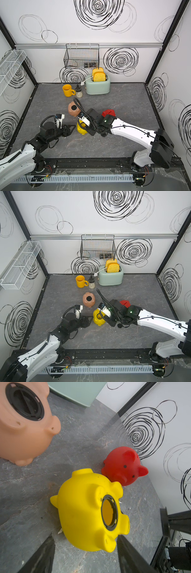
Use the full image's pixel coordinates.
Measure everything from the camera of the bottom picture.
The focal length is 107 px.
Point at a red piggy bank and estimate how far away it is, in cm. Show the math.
Location: (122, 466)
Opposite edges: (111, 451), (132, 483)
Apparent size = √((132 - 111)² + (483 - 451)²) = 38 px
Physical size ≈ 10.6 cm
Distance from the camera = focal length × physical size / apparent size = 107 × 10.6 / 38 = 29.8 cm
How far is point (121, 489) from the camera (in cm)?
17.1
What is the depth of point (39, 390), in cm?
14.3
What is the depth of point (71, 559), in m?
0.18
